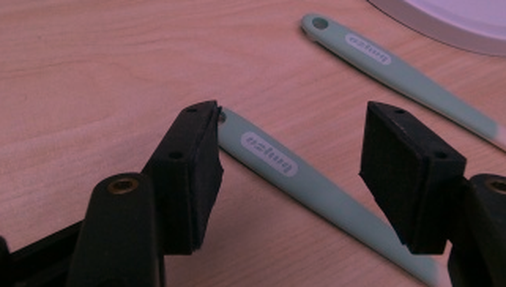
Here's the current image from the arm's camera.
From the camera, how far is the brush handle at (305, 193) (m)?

~0.125 meters.

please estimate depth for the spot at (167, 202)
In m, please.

~0.078 meters.

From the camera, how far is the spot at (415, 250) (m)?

~0.083 meters.

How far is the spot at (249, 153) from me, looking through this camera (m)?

~0.127 meters.

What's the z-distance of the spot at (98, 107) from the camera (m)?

~0.132 meters.

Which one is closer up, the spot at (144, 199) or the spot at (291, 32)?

The spot at (144, 199).

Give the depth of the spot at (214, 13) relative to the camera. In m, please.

~0.160 meters.

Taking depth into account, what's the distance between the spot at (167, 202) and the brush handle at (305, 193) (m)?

~0.061 meters.

